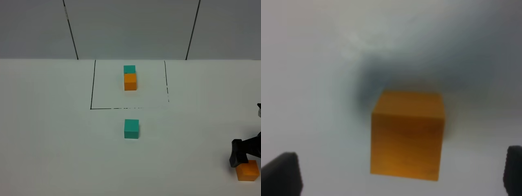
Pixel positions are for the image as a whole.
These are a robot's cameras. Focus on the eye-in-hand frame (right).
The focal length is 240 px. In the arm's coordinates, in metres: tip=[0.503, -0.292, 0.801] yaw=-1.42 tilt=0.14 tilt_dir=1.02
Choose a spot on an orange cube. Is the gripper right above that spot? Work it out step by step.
Orange cube: pixel (407, 135)
Going straight down, the gripper lands at: (402, 143)
Gap right in the picture ≈ 0.003 m
Gap up in the picture ≈ 0.005 m
Picture right, in the arm's axes = (cos(yaw), sin(yaw)) = (cos(-1.42), sin(-1.42)) = (0.150, -0.989)
Picture up, in the arm's axes = (-sin(yaw), cos(yaw)) = (0.989, 0.150)
Move = gap right · picture right + gap up · picture up = 0.003 · (0.150, -0.989) + 0.005 · (0.989, 0.150) = (0.005, -0.002) m
New position = tip + move = (0.503, -0.292) + (0.005, -0.002) = (0.508, -0.294) m
Distance to move = √(0.005² + (-0.002)²) = 0.005 m
Lined up (within 0.02 m)? 0.005 < 0.02, so yes
